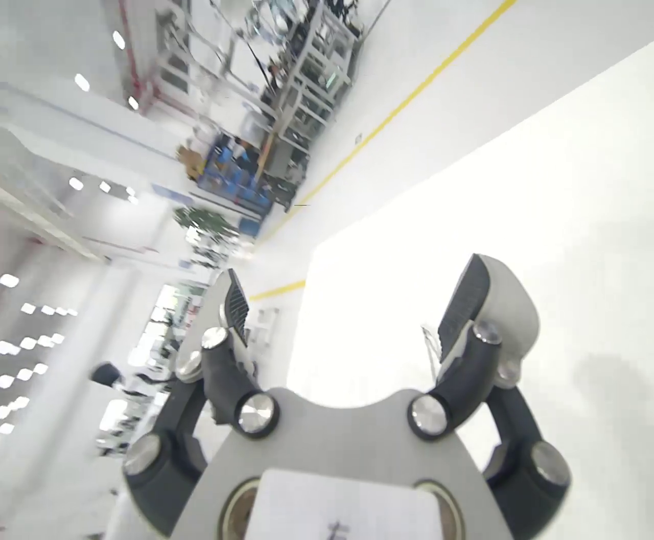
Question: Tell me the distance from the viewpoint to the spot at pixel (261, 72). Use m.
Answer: 4.0

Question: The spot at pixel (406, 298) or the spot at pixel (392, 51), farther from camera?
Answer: spot at pixel (392, 51)

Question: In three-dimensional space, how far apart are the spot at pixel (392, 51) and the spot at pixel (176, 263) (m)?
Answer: 6.8

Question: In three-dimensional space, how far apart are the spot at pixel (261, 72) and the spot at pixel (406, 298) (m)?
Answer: 5.1

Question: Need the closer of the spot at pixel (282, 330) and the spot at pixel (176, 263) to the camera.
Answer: spot at pixel (282, 330)

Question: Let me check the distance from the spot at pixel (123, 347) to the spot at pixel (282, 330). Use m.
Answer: 5.4

